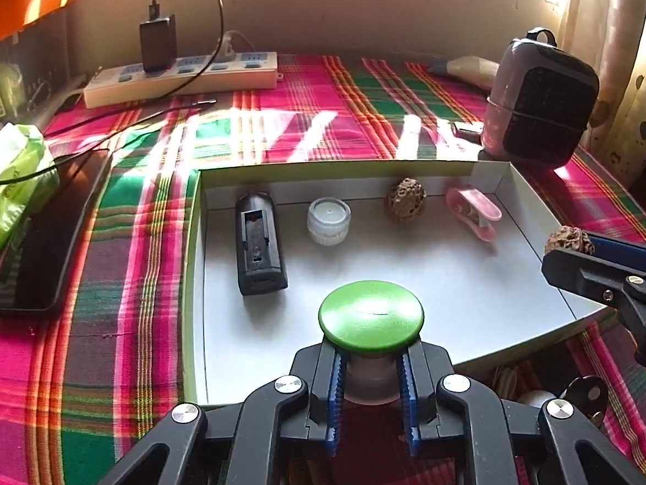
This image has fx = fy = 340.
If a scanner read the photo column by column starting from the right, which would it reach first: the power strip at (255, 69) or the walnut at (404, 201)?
the walnut
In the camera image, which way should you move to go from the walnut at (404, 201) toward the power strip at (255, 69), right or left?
left
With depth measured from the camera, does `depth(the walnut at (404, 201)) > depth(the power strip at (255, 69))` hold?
no
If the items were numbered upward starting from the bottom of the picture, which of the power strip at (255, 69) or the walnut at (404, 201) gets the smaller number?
the walnut
